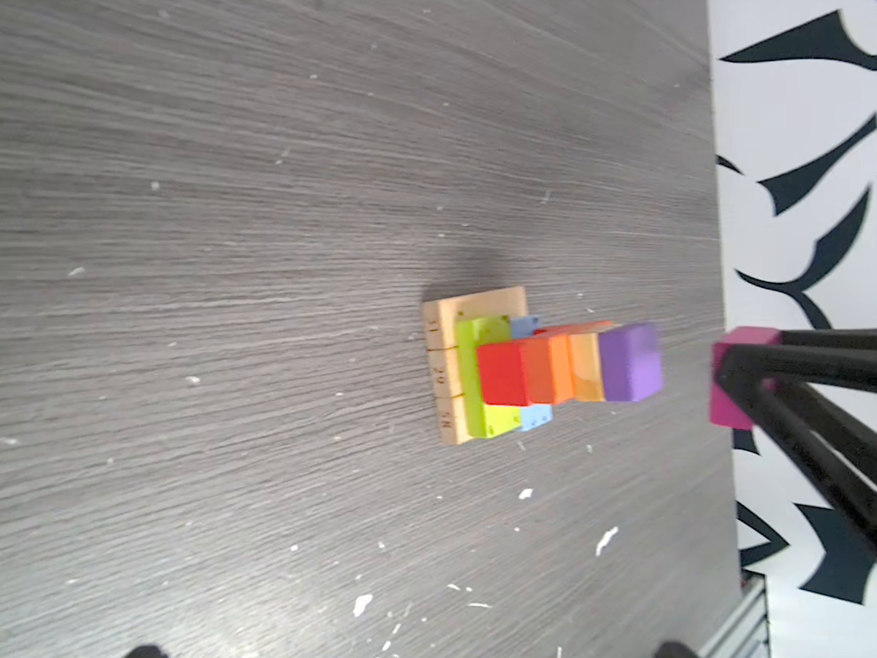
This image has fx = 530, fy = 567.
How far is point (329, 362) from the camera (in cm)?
24.8
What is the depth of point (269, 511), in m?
0.227
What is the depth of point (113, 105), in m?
0.190
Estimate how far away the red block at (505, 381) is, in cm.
24.8
